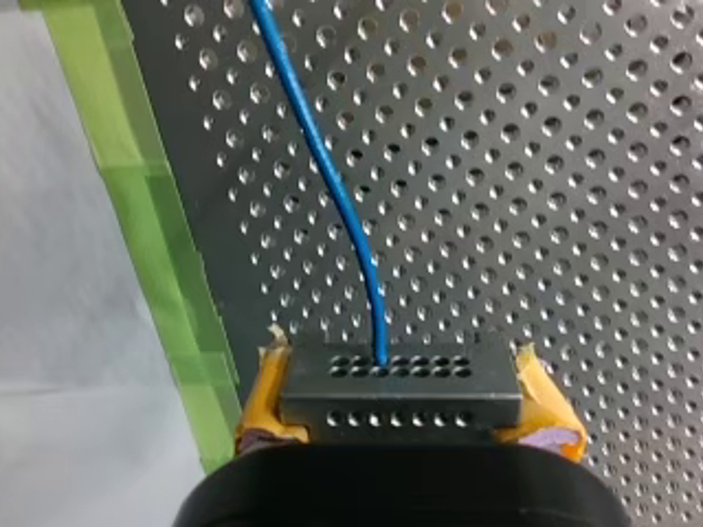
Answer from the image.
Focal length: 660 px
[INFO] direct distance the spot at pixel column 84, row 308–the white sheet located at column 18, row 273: 4.4 centimetres
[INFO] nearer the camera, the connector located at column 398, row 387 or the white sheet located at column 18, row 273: the connector
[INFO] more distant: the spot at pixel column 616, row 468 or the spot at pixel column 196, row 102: the spot at pixel column 616, row 468
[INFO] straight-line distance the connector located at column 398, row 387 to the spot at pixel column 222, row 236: 28.2 centimetres
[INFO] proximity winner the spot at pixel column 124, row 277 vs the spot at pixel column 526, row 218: the spot at pixel column 526, row 218
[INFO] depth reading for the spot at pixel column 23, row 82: 35.4 centimetres
